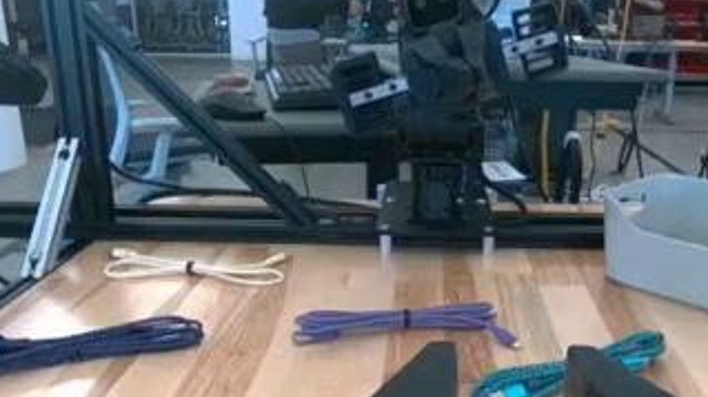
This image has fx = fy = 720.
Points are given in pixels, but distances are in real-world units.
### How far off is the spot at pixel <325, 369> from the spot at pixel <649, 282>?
Around 311 millimeters, point to point.

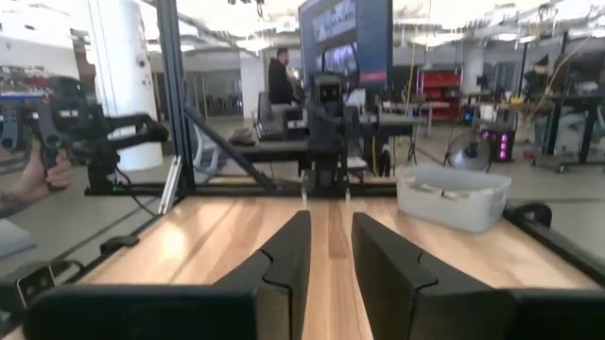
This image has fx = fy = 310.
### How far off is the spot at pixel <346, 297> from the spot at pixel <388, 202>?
Around 377 millimeters, point to point.

